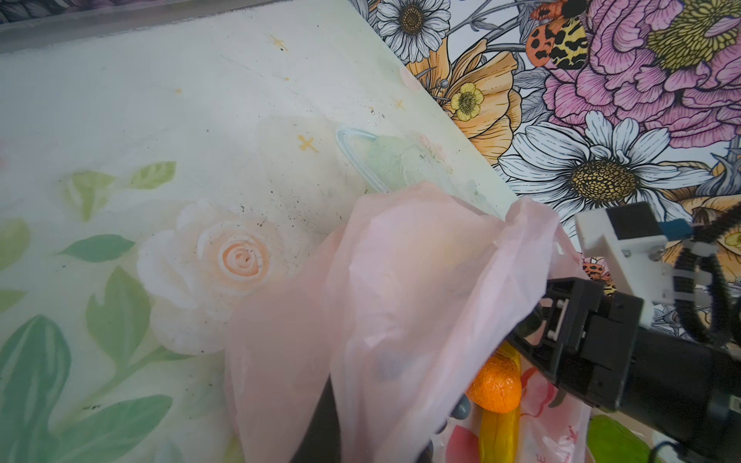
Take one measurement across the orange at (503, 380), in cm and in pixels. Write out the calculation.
Real span: about 4.6 cm
Edges: (485, 408), (516, 362)
Apparent span = sqrt((516 - 485)^2 + (408 - 362)^2) = 55 px
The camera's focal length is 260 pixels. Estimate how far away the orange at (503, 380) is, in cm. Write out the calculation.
Depth = focal length * real span / apparent span = 260 * 4.6 / 55 = 21.7 cm
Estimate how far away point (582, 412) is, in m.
0.221
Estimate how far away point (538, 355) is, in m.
0.179
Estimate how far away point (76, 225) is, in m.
0.147
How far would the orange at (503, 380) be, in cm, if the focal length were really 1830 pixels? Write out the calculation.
Depth = focal length * real span / apparent span = 1830 * 4.6 / 55 = 153.1 cm
